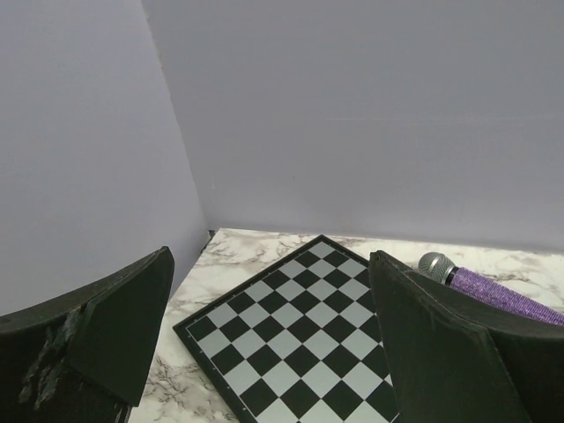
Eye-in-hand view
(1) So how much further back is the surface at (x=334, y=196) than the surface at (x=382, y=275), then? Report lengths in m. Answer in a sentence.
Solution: I'd say 0.532 metres.
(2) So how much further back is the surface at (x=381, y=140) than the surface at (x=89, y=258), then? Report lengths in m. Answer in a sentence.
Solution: I'd say 0.109 metres.
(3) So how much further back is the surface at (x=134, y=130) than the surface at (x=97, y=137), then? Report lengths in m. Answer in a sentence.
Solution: I'd say 0.071 metres.
